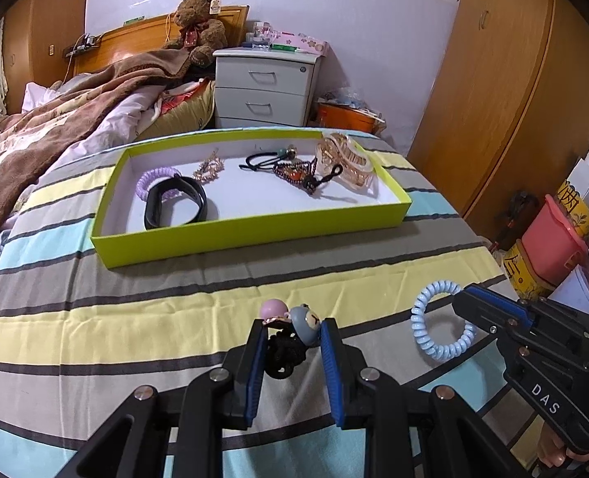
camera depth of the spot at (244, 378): 71 mm
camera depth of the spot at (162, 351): 129 mm
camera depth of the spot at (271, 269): 185 mm
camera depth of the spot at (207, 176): 248 mm
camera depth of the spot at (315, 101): 1173 mm
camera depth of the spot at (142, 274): 163 mm
